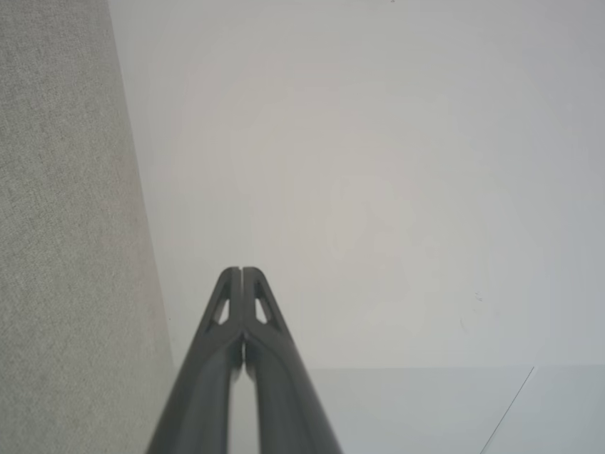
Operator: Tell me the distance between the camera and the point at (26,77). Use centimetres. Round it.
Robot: 17 cm
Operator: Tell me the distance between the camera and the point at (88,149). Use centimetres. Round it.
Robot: 24 cm
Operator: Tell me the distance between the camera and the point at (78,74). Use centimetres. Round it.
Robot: 23 cm
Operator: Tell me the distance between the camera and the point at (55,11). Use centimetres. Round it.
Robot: 20 cm
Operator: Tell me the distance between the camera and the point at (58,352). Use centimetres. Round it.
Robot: 20 cm
